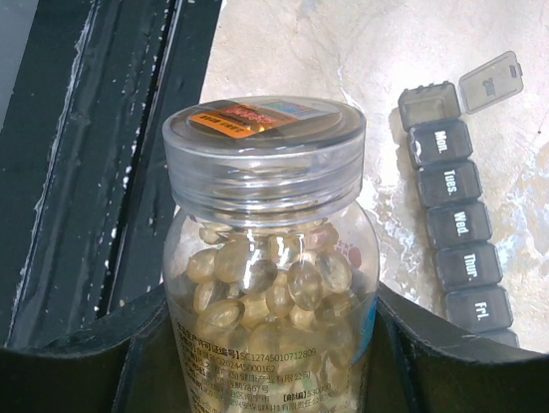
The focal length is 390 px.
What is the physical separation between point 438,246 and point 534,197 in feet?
0.286

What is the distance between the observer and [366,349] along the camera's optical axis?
94 millimetres

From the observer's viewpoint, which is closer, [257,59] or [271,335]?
[271,335]

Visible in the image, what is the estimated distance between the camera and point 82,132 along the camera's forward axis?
31.0 centimetres

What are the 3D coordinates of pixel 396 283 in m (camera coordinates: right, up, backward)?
(0.086, -0.055, -0.274)

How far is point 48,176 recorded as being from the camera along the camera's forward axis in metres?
0.304

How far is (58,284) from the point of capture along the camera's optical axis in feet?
0.957

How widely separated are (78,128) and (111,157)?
37 millimetres

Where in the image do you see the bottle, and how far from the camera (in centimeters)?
(264, 160), 6.2 centimeters

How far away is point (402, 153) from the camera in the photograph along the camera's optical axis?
28.9 centimetres

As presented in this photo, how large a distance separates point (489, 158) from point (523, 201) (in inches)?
1.52

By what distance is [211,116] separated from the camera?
74 mm

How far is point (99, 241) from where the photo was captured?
29.5 cm

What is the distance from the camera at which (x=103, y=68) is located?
1.040 feet

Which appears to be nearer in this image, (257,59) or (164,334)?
(164,334)

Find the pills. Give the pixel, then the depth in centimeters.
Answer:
(282, 280), 7.0 centimeters

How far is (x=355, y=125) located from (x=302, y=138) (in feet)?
0.043

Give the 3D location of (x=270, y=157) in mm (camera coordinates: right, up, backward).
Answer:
(-1, 8, -62)

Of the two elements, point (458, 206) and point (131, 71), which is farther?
point (131, 71)
